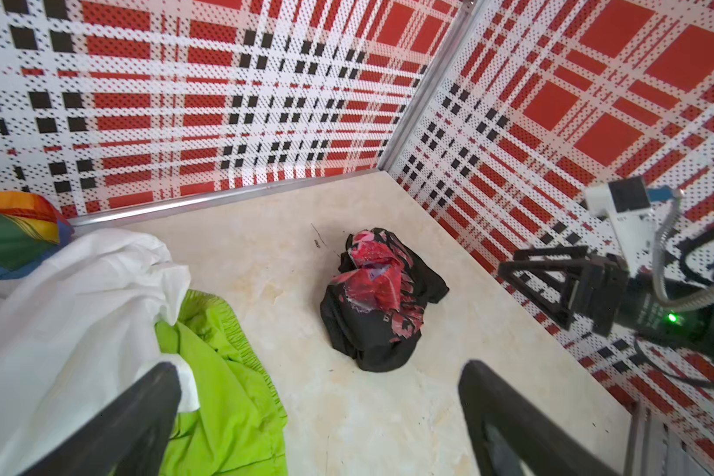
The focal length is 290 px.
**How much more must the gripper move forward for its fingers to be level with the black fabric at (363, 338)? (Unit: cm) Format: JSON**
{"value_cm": 22.8}

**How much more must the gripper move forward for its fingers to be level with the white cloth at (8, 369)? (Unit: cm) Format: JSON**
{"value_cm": 6.6}

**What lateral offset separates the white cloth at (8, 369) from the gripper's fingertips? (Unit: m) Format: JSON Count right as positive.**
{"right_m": -0.196}

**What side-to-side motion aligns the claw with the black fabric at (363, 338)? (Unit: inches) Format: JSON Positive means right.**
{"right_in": 2.6}

